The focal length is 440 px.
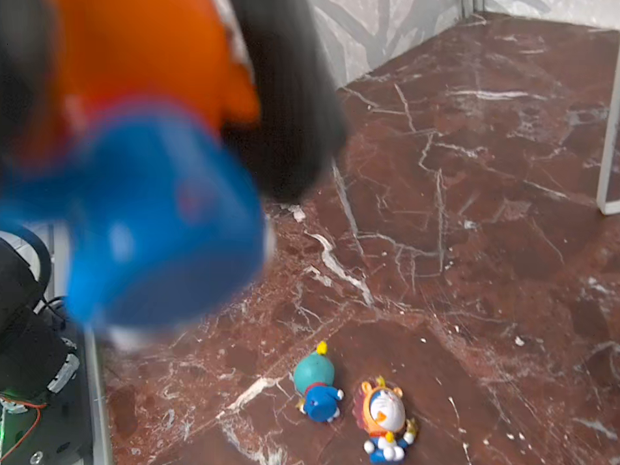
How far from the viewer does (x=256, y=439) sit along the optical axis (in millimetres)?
305

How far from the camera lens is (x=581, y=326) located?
0.291m

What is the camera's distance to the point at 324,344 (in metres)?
0.320

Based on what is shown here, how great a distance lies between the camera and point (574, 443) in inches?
9.53

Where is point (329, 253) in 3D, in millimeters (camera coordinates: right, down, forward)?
(19, 20, 426)

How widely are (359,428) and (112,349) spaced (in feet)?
0.873

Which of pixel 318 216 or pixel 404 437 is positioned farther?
pixel 318 216

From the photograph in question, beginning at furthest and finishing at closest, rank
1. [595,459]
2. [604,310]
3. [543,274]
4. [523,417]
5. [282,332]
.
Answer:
[282,332], [543,274], [604,310], [523,417], [595,459]

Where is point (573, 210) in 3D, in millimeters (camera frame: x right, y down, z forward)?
(223, -17, 369)

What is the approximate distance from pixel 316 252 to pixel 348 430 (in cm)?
17.8

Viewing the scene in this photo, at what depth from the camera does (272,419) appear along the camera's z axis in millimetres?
313

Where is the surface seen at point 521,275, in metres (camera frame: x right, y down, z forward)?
(0.165, 0.032, 0.338)

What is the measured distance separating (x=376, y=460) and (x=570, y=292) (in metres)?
0.182

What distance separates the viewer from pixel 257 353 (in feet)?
1.188

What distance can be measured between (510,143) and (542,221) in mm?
123

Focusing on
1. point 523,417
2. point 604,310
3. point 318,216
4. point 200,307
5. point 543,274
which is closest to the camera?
point 200,307

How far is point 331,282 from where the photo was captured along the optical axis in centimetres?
39.5

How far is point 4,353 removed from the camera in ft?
1.142

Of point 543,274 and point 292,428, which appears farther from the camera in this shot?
point 543,274

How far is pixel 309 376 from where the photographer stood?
301 millimetres

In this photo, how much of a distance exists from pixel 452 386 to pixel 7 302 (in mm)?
330

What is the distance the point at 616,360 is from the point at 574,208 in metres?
0.142

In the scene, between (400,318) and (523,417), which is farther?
(400,318)
